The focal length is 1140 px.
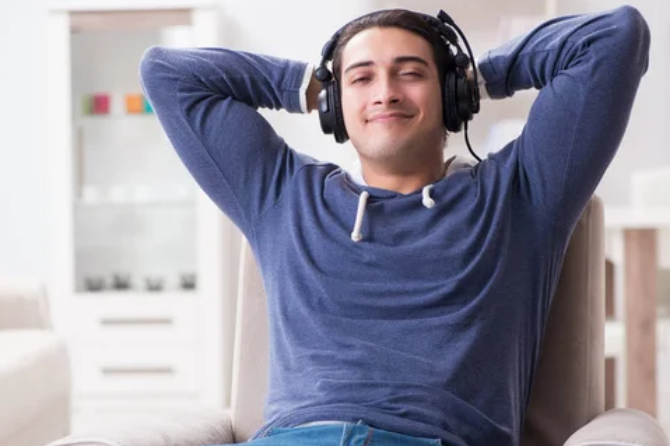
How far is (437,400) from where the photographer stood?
166cm

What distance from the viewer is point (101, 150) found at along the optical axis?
484 cm

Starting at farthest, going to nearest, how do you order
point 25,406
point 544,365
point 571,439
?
point 25,406 → point 544,365 → point 571,439

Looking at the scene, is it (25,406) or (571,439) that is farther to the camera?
(25,406)

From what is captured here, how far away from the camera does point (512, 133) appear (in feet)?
14.7

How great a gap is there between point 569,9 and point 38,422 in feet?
9.77

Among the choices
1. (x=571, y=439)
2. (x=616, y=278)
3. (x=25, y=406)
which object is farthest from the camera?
(x=616, y=278)

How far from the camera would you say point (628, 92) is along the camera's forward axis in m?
1.79

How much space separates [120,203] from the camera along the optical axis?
4.85 meters

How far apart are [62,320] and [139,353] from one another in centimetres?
34

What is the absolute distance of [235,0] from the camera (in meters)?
4.99

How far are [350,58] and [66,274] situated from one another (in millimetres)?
3017

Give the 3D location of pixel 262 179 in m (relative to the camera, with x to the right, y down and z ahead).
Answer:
(-0.12, -0.07, 1.89)

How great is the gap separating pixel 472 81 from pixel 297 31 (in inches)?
124

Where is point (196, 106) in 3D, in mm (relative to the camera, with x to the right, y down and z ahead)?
(-237, -199, 1949)

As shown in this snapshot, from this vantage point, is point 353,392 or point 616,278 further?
point 616,278

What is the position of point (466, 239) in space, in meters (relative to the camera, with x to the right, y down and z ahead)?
(0.20, 0.03, 1.75)

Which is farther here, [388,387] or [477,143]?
[477,143]

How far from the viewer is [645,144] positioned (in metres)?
4.91

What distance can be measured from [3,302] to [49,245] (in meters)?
1.79

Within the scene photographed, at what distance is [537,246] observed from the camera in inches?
70.1

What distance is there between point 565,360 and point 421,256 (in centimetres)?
31

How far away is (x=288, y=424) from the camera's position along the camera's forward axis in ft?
5.55
